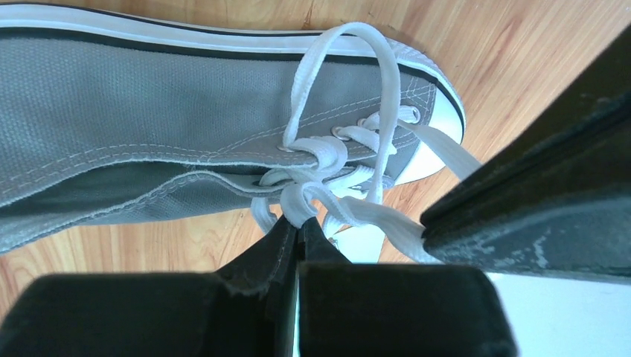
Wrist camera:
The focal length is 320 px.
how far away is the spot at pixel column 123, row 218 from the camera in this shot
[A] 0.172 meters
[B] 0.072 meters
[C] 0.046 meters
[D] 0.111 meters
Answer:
[D] 0.111 meters
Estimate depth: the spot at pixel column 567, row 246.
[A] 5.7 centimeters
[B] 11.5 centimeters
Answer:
[A] 5.7 centimeters
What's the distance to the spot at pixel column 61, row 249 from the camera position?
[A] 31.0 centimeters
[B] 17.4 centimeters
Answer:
[B] 17.4 centimeters
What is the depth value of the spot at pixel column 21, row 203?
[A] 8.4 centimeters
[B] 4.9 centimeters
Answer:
[A] 8.4 centimeters
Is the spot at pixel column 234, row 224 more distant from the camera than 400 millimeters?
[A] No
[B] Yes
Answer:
[A] No
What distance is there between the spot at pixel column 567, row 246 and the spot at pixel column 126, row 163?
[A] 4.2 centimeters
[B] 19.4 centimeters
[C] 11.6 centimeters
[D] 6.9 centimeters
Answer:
[C] 11.6 centimeters
